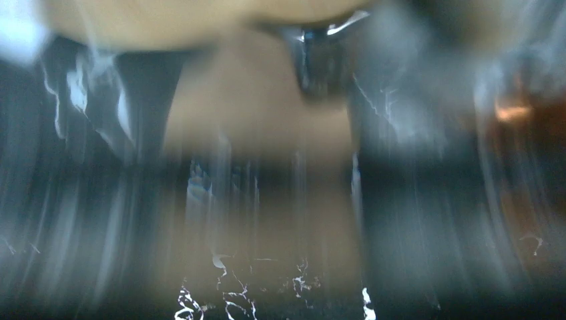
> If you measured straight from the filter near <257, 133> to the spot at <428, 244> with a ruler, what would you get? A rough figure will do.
105 mm
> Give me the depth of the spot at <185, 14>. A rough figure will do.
146 mm
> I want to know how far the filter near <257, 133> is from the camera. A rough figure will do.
162 mm
